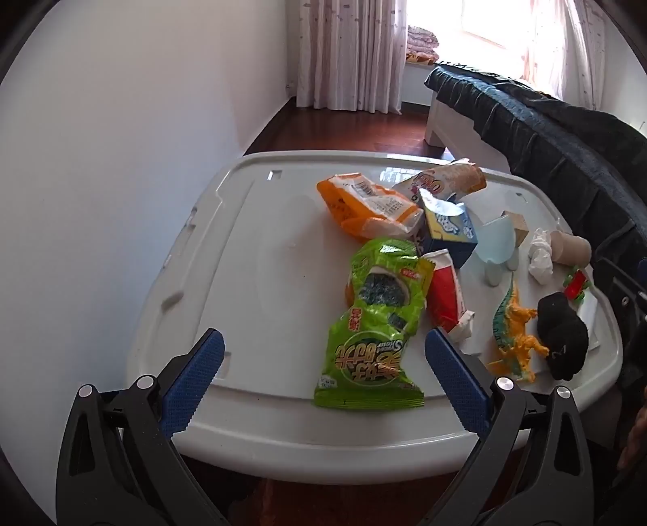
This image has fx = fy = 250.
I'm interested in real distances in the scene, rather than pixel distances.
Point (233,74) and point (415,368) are 108.2 centimetres apart.
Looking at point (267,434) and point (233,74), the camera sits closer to point (267,434).
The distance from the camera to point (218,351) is 9.7 centimetres.
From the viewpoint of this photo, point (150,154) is 43.1 centimetres away.
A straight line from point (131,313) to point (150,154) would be 36.3 centimetres long.
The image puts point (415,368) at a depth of 18.5 centimetres.
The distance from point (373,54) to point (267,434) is 198.1 centimetres.
